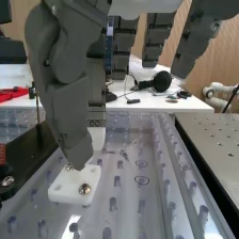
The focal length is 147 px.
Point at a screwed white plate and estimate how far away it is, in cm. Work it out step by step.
Location: (68, 192)
Endpoints: (54, 181), (96, 185)
Size in pixels = sqrt((96 - 54)**2 + (185 - 181)**2) = 42 px
Actual size ~ 3.9 cm
Distance from the camera = focal length * actual size / size in pixels = 147 * 3.9 / 42 = 13.6 cm
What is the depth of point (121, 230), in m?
0.105
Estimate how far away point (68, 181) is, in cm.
13.6
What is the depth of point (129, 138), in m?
0.228
